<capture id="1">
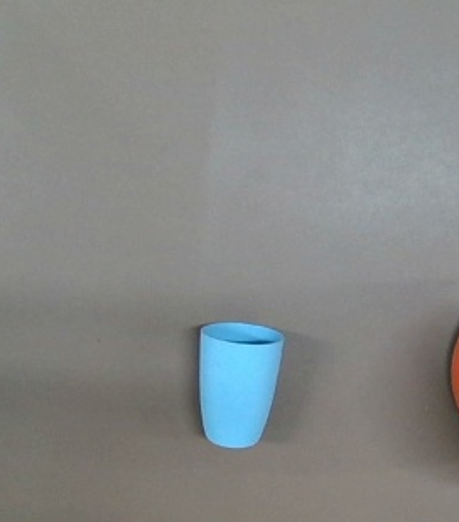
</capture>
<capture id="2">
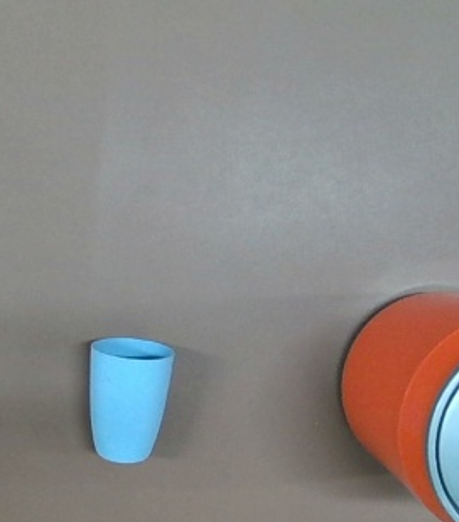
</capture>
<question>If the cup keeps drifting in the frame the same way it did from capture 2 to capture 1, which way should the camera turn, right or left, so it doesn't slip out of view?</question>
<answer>right</answer>
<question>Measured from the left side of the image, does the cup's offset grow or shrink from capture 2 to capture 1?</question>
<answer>grow</answer>
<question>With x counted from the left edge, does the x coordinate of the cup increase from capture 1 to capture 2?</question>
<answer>no</answer>
